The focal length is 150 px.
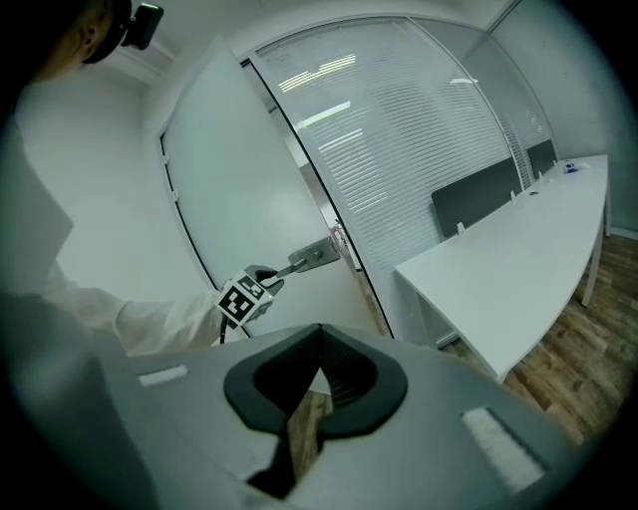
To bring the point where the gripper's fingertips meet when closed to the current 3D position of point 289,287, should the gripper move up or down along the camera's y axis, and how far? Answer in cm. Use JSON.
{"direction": "down", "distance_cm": 14.0}

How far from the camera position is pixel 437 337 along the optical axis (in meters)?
0.735

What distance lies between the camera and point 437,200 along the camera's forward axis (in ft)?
1.853

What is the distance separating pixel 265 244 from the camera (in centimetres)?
74.7

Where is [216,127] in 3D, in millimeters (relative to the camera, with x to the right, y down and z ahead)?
(-616, -737, 629)

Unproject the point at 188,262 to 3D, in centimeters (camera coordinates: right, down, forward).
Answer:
(-86.0, 7.3, 79.4)

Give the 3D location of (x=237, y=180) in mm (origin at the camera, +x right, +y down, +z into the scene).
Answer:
(-438, -372, 690)

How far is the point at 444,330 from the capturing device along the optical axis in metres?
0.722

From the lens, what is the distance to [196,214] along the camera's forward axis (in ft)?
2.470

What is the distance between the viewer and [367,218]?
2.208 feet

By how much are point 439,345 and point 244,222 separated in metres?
1.381

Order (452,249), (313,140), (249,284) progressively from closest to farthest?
(249,284) < (452,249) < (313,140)

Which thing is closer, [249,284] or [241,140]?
[249,284]

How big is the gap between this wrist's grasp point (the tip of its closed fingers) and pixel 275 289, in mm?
293

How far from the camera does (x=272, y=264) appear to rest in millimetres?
766

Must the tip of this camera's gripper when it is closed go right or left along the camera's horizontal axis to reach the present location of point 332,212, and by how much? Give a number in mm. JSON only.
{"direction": "right", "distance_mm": 60}

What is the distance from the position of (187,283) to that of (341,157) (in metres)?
1.221

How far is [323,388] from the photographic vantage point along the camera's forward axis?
40.79 inches

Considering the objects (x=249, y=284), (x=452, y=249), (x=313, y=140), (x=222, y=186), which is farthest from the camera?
(x=222, y=186)

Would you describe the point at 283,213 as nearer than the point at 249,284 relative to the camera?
No

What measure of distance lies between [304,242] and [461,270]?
0.646 m

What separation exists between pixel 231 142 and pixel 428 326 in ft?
4.906

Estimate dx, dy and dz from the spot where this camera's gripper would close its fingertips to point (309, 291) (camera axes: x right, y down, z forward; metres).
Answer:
(-0.054, 0.159, 0.672)

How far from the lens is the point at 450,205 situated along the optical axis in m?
0.559

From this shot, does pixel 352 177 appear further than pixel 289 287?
No

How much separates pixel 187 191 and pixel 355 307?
1.231 metres

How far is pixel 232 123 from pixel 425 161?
1045 millimetres
